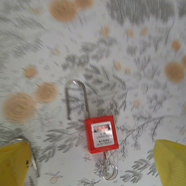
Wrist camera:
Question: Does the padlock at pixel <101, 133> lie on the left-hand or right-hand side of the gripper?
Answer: Right.

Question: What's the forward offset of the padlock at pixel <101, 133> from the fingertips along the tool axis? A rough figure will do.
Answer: Approximately 86 millimeters.

